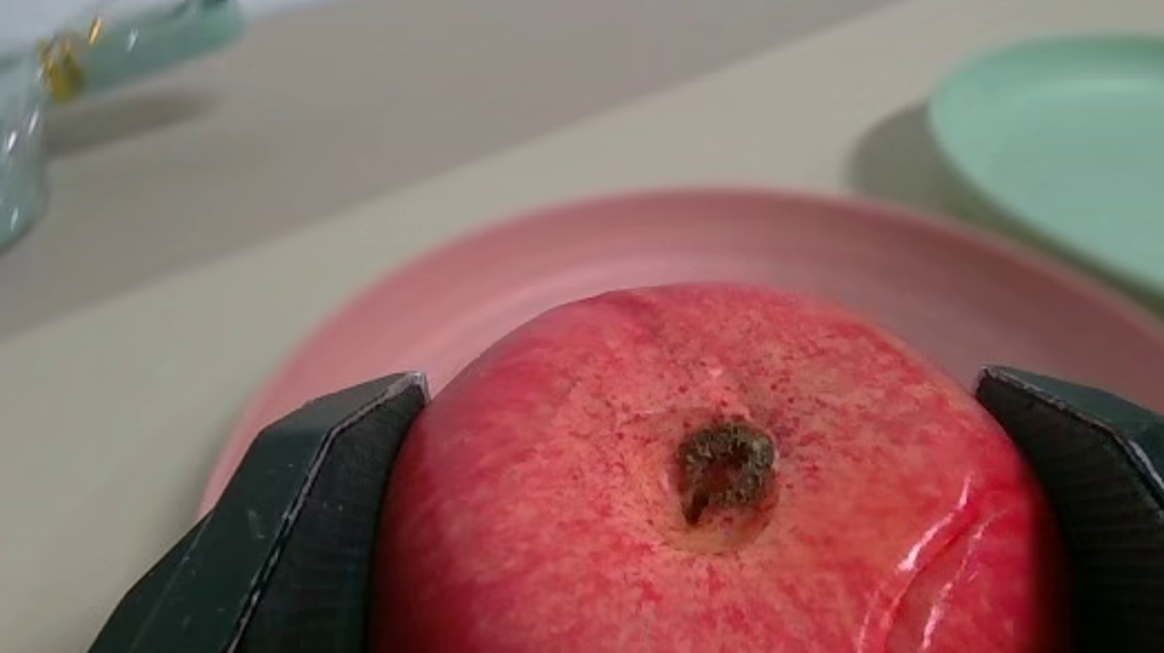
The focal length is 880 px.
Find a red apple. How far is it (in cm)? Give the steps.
Position in the image: (716, 567)
Edges: (378, 569), (1054, 569)
Apparent size = 1054 - 378 = 676 px
Physical size ≈ 5.8 cm
Depth = focal length * physical size / apparent size = 880 * 5.8 / 676 = 7.6 cm
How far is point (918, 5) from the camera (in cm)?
45.8
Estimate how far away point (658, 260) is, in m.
0.254
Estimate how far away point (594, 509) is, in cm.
7.4
